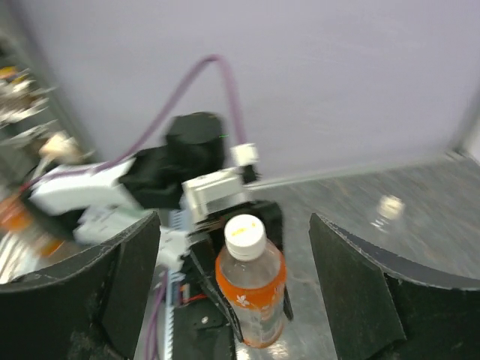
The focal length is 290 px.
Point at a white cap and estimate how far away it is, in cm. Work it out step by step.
Pixel: (245, 235)
Edges: (243, 215), (248, 260)
Size in the image = sqrt((248 - 243)**2 + (260 - 215)**2) = 45 px
Real size ~ 3.4 cm
Depth = focal length * real size / size in the image = 290 * 3.4 / 45 = 21.9 cm
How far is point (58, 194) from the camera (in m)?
0.438
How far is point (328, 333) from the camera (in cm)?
55.0
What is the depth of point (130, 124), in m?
0.704
